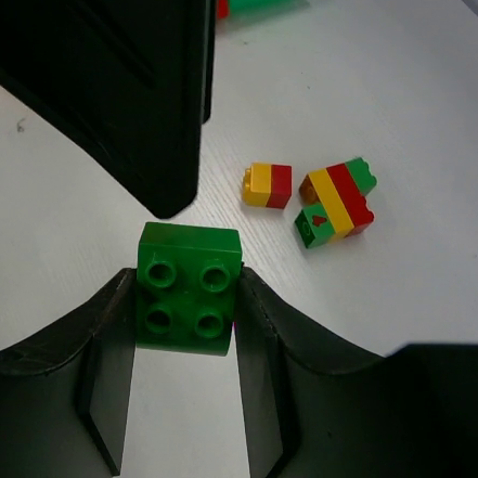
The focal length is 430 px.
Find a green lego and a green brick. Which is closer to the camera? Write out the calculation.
Green lego: pixel (190, 266), depth ≈ 12.7 cm
Green brick: pixel (365, 180), depth ≈ 39.7 cm
Depths: 12.7 < 39.7
Closer to the camera: green lego
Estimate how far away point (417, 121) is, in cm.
46.0
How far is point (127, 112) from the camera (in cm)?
10.0
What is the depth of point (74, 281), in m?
0.388
